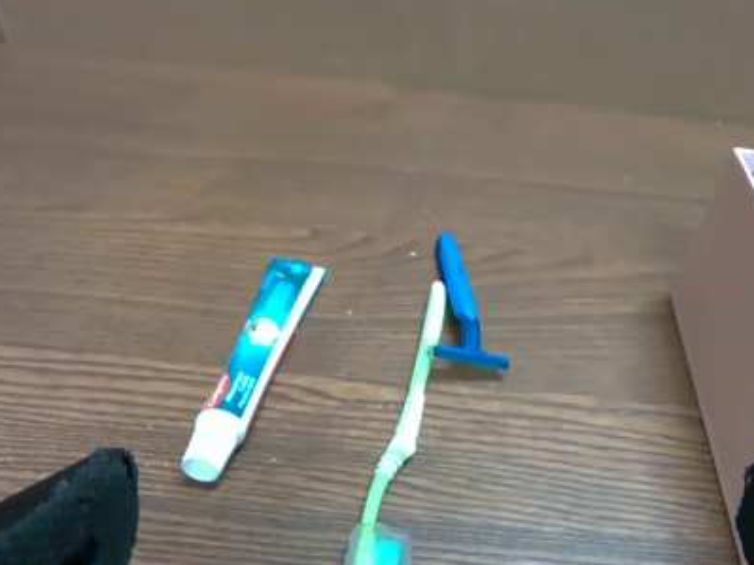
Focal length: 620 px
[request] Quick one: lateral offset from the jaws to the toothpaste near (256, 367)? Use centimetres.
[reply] Left by 8.8 centimetres.
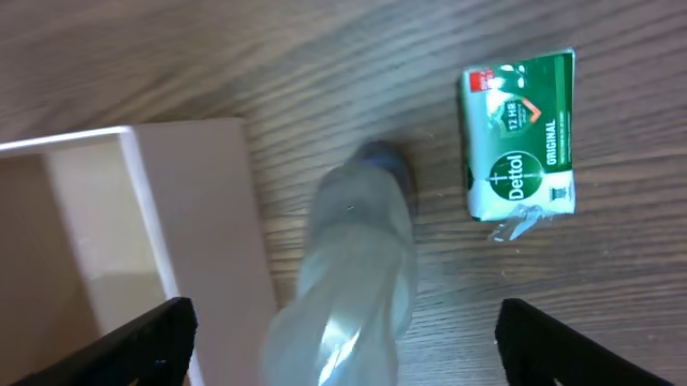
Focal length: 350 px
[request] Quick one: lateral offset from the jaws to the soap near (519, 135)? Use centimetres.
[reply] Right by 9.6 centimetres.
